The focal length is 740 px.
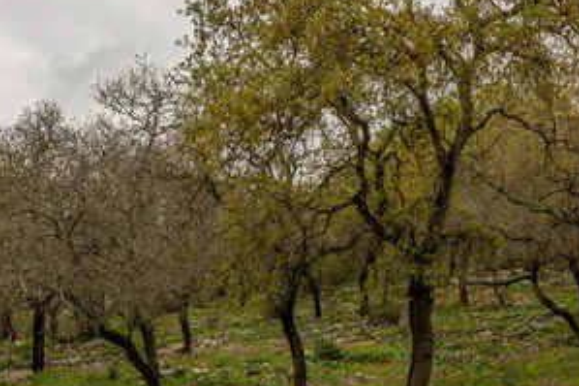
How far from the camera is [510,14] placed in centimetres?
1631

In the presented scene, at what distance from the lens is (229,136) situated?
56.3 ft

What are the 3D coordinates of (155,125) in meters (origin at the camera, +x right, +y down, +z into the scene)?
(-5.62, -2.83, 31.14)

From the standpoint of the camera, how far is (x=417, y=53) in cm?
1556

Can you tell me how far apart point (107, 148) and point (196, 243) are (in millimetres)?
4902

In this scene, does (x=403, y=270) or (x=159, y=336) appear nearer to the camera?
(x=403, y=270)

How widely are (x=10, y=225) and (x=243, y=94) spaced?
879 cm

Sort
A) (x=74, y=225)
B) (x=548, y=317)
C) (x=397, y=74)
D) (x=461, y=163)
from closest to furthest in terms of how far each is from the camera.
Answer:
(x=397, y=74)
(x=74, y=225)
(x=461, y=163)
(x=548, y=317)

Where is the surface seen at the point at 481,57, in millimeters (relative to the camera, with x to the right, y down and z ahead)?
(4170, -2936, 16301)

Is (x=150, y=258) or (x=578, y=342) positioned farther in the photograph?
(x=578, y=342)

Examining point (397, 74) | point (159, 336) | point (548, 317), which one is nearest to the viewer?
point (397, 74)

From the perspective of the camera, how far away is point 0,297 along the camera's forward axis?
20469 mm

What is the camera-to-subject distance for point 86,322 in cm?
2025

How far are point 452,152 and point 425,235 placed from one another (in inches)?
80.3

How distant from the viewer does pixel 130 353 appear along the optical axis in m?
21.5

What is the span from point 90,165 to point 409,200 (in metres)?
9.63

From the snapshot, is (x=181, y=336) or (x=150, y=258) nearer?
(x=150, y=258)

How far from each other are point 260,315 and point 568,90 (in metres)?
30.4

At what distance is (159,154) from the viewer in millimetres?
27206

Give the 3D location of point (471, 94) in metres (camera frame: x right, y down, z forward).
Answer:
(4.34, -2.34, 17.80)

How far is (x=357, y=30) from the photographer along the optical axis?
15.8m

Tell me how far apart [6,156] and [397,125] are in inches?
727

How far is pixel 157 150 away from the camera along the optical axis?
28.4 metres
